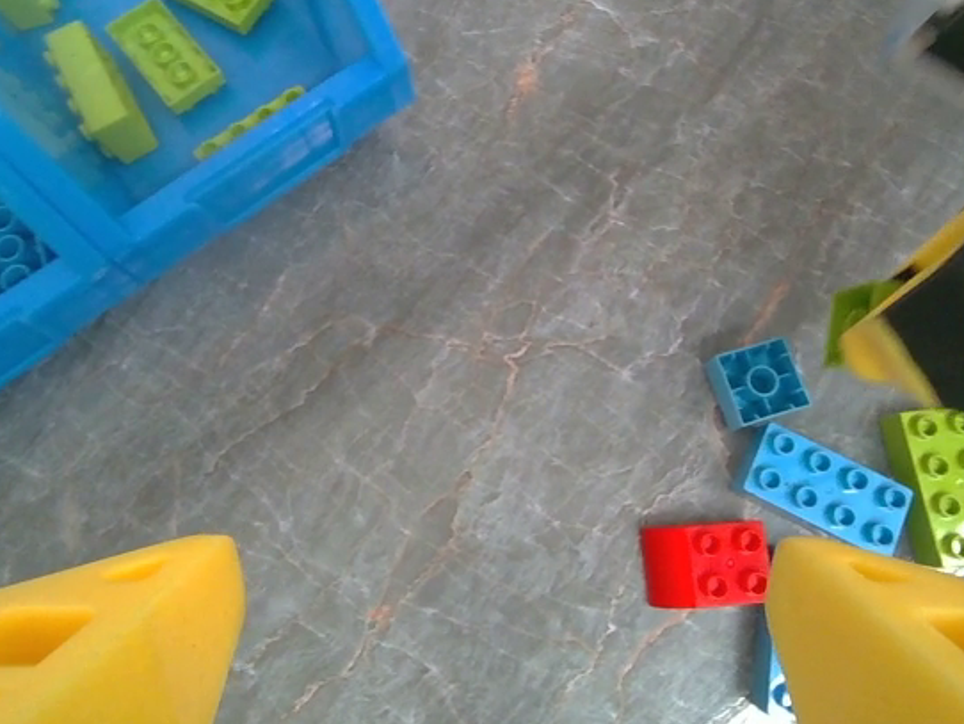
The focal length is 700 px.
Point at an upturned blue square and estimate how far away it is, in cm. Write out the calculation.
Location: (760, 381)
Edges: (716, 397), (798, 367)
Span in the image = √((798 − 716)² + (397 − 367)²) = 87 px
Physical span ≈ 3.7 cm
Distance from the camera = focal length × physical span / span in the image = 700 × 3.7 / 87 = 29.8 cm
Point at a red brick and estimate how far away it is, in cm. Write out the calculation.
Location: (703, 564)
Edges: (703, 524), (707, 607)
Span in the image = √((707 − 703)² + (607 − 524)²) = 83 px
Physical span ≈ 3.2 cm
Distance from the camera = focal length × physical span / span in the image = 700 × 3.2 / 83 = 27.0 cm
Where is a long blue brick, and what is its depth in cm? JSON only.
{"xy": [827, 491], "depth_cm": 28.8}
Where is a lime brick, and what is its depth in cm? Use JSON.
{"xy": [950, 486], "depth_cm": 28.9}
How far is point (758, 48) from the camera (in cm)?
37.3
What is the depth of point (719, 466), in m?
0.311
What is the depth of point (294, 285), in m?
0.340
